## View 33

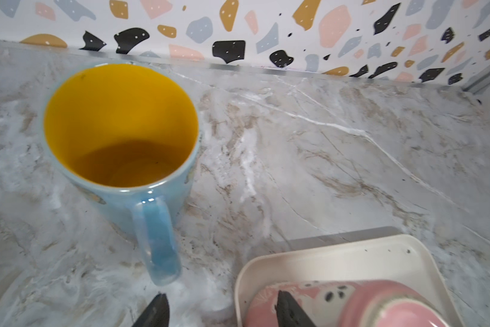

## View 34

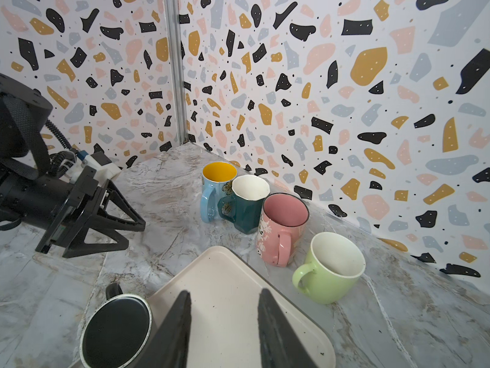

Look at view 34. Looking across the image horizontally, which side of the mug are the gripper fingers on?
left
